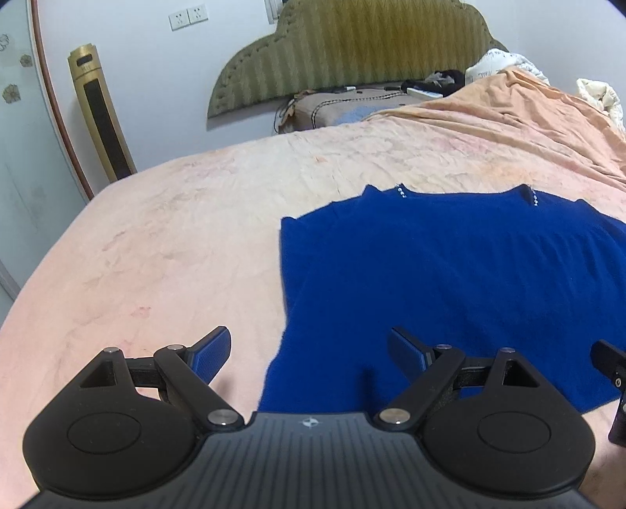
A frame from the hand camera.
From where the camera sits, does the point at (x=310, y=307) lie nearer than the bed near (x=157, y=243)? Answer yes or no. yes
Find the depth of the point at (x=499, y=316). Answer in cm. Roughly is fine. 18
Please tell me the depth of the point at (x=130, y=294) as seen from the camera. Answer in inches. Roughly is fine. 11
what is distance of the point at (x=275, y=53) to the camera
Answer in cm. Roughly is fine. 107
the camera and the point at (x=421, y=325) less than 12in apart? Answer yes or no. yes
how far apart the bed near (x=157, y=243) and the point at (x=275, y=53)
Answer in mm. 1164
